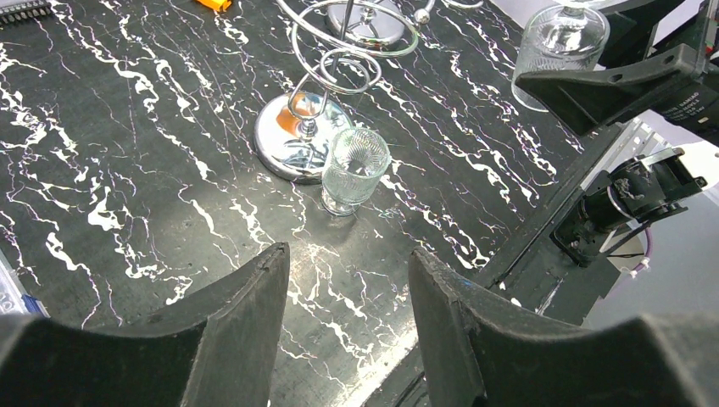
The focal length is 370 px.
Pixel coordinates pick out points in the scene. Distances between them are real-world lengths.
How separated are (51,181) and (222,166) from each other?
0.192 metres

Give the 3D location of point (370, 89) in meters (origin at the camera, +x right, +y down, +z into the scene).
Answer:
(0.030, -0.193, 0.603)

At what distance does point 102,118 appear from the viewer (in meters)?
0.472

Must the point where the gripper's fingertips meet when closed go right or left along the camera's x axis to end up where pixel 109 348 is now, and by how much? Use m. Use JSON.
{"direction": "left", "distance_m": 0.027}

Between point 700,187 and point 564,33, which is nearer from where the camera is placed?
point 564,33

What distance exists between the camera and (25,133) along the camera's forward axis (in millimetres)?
441

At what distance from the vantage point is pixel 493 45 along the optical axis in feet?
2.403

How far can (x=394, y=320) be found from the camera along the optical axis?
45.1 centimetres

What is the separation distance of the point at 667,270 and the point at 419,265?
0.681m

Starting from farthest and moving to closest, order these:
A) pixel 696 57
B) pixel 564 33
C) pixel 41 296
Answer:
pixel 41 296 → pixel 564 33 → pixel 696 57

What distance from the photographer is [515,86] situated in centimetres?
35.8

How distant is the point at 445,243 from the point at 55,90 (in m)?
0.559

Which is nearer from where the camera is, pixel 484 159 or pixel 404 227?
pixel 404 227

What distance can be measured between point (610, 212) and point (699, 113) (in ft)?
0.884

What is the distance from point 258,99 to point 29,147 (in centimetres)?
28.5

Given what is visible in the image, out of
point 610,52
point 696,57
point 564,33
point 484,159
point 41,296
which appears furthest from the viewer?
point 484,159

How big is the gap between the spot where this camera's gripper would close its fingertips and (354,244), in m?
0.332

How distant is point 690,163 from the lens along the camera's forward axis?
0.460 meters

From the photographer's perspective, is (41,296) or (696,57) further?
(41,296)

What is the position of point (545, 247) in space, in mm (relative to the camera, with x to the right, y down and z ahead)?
(293, 61, 553)

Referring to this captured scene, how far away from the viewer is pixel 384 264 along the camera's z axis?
47.8cm

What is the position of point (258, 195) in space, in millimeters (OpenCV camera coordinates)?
(-123, -15, 478)

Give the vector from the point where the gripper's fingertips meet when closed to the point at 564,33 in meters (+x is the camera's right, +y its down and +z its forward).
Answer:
(0.181, -0.164, 0.156)

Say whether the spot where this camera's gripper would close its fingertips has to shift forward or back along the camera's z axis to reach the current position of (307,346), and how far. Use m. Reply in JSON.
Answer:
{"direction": "forward", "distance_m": 0.265}

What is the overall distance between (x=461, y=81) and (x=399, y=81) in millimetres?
123

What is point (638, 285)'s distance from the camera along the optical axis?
564 mm

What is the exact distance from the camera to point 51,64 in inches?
19.23
